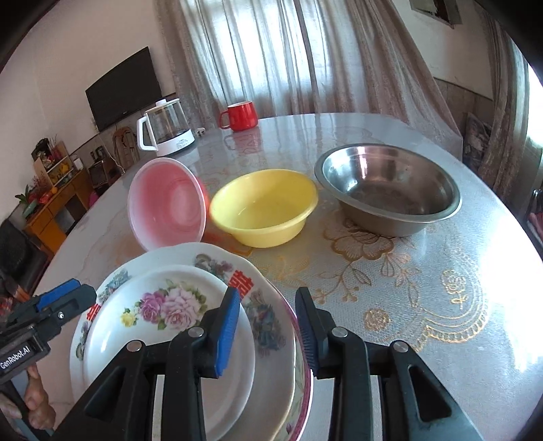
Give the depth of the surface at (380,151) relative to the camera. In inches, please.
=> about 8.8 inches
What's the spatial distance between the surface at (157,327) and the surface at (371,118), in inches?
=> about 28.9 inches
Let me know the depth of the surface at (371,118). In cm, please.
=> about 53.0 centimeters
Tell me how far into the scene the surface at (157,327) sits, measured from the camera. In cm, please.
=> about 14.6 centimeters
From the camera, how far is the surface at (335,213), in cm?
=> about 23.5 centimeters
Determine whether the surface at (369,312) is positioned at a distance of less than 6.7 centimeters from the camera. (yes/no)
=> no
